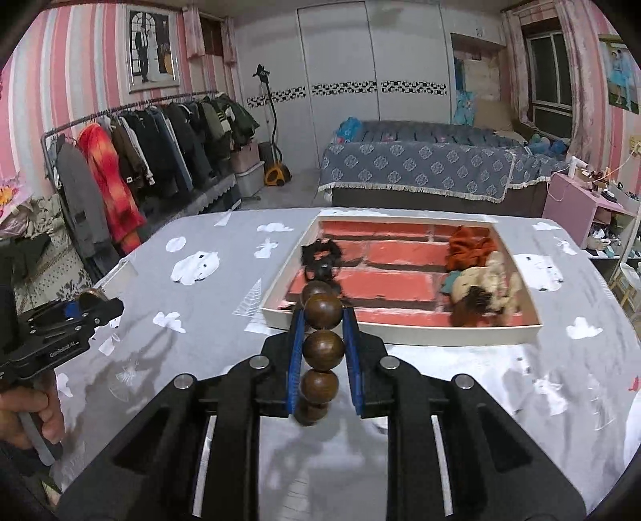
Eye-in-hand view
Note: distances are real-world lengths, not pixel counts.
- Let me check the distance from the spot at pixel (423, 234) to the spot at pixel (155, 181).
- 168.2 cm
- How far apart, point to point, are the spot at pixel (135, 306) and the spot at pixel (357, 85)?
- 344.4 cm
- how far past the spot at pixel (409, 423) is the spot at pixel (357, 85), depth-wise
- 267.5 cm
